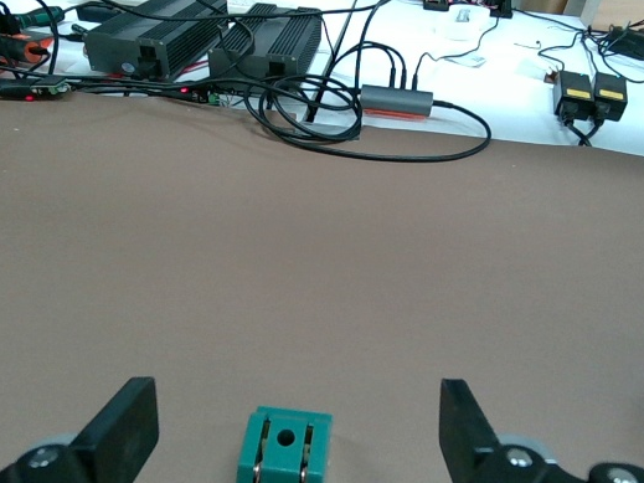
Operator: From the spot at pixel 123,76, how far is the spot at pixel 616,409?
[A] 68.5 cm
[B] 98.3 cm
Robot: A
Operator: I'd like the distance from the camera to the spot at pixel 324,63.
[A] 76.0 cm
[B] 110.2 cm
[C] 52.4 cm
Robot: A
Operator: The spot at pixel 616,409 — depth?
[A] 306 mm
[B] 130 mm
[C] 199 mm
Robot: A
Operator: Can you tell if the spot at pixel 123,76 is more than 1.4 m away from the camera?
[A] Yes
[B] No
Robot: B
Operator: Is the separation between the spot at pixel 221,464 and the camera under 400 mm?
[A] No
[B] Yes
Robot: B
